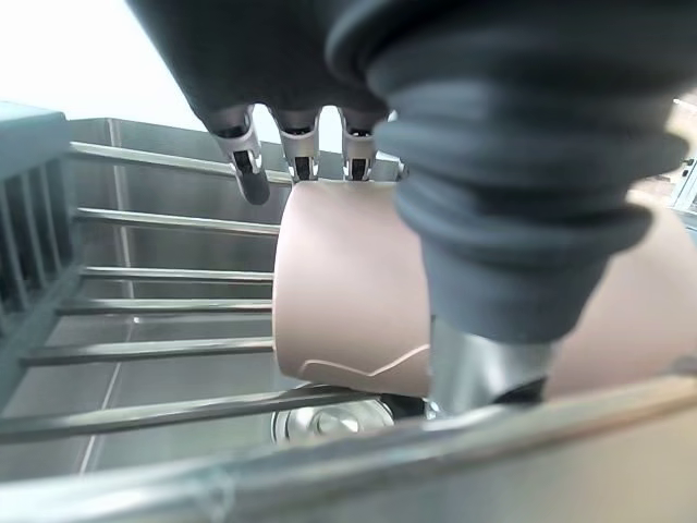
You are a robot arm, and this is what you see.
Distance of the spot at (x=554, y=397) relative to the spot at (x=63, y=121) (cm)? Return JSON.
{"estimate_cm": 20}
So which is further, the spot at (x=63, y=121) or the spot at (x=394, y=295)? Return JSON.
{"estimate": "spot at (x=63, y=121)"}
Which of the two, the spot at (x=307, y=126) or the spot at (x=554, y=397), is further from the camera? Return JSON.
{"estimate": "spot at (x=307, y=126)"}
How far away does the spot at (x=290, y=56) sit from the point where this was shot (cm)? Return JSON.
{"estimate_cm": 7}
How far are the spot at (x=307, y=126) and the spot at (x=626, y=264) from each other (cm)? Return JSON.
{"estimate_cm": 11}
